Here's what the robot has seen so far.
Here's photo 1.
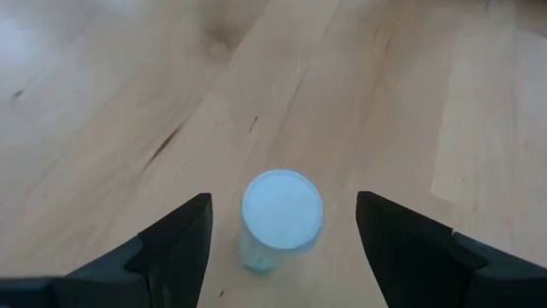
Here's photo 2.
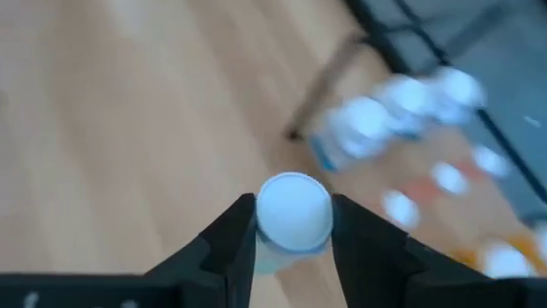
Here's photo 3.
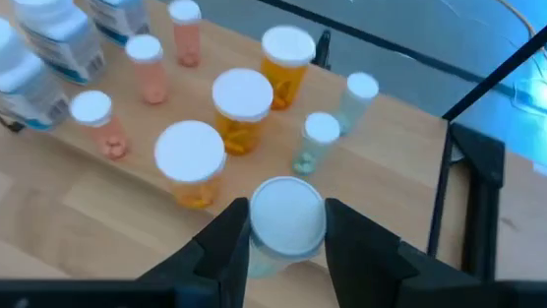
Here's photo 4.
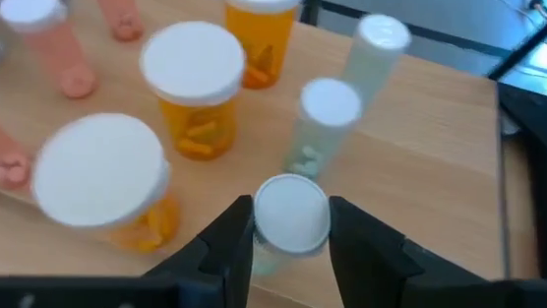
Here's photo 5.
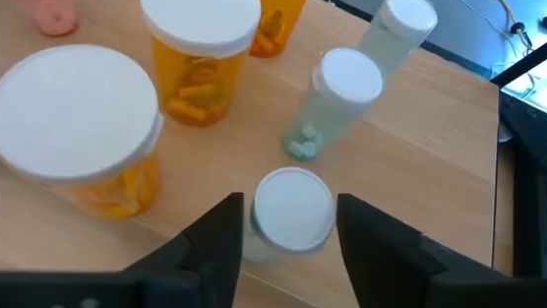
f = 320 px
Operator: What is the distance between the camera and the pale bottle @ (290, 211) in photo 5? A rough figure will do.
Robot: about 0.10 metres
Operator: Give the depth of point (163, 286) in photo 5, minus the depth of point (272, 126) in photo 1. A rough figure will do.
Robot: -0.15 metres
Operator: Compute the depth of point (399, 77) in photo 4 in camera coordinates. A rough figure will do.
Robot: about 0.24 metres
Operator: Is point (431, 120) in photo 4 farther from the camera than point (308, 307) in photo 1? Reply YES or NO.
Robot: YES
